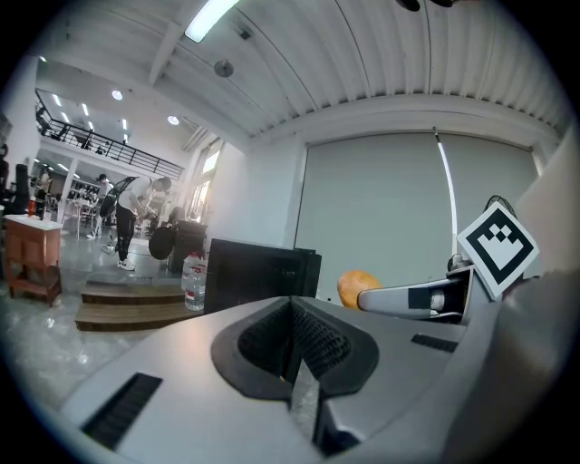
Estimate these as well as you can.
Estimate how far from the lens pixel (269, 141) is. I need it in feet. 7.2 feet
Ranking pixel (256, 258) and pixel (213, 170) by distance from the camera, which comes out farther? pixel (213, 170)
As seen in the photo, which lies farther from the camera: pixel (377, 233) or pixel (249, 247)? pixel (377, 233)
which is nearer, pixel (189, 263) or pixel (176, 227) pixel (189, 263)
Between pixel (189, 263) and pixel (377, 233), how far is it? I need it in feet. 7.6 feet
